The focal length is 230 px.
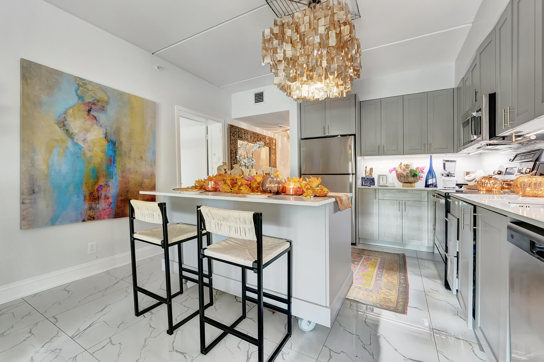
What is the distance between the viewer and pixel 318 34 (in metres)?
1.80

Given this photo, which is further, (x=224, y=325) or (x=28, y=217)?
(x=28, y=217)

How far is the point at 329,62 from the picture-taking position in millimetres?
1870

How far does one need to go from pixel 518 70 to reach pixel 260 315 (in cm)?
227

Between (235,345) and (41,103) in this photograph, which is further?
(41,103)

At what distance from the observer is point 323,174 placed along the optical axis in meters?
3.87

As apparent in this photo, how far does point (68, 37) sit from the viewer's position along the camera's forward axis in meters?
2.42

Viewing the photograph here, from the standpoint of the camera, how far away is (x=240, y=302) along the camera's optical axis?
77.4 inches

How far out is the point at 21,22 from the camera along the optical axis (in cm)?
212

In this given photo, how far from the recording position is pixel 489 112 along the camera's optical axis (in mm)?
1928

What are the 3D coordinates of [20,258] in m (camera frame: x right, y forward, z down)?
(-2.32, 2.10, 0.72)

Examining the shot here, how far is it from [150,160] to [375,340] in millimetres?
3166

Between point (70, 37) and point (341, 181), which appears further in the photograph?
point (341, 181)

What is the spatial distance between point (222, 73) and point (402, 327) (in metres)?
4.04

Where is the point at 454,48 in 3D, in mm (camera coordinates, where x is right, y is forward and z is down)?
(2453, 3066, -1782)

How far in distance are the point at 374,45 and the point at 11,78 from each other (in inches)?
154

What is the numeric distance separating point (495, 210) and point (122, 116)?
3.53 metres

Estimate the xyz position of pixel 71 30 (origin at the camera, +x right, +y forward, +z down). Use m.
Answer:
(-2.15, 2.44, -1.62)

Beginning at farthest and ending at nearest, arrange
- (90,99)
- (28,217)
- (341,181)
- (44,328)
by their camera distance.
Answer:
(341,181)
(90,99)
(28,217)
(44,328)

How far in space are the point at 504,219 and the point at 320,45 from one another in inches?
65.3

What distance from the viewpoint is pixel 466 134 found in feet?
8.85

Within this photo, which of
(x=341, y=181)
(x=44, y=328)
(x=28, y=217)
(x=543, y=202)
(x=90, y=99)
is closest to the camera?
(x=543, y=202)

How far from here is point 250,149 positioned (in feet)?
17.5
